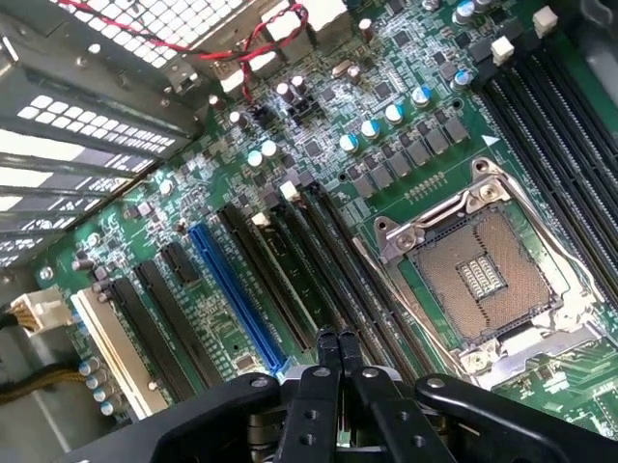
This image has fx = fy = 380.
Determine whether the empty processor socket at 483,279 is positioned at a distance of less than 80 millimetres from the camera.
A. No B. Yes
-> A
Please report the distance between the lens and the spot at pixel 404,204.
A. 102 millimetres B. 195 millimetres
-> B
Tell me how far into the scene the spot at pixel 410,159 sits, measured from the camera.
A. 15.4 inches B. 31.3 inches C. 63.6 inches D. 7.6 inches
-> D
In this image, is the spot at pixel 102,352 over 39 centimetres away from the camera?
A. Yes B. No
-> B
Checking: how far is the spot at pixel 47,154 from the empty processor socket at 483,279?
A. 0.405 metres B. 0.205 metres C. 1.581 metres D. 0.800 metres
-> B
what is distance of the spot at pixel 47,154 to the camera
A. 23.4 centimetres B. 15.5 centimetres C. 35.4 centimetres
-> B
